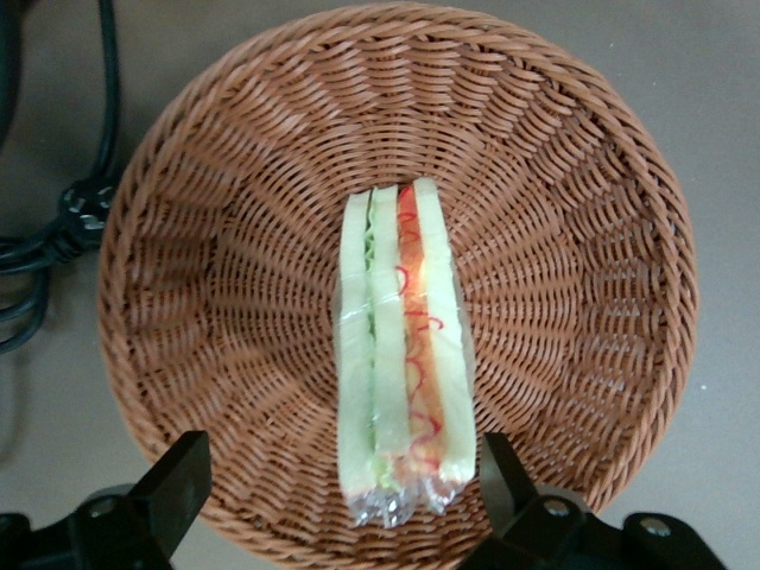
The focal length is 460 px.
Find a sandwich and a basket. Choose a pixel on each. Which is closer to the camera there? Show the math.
Sandwich: at (404, 358), depth ≈ 17.9 cm
Basket: at (215, 214), depth ≈ 25.6 cm
Depths: 17.9 < 25.6
Closer to the camera: sandwich
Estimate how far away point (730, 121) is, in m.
0.27
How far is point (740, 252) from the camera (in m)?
0.28
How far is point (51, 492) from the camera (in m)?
0.30
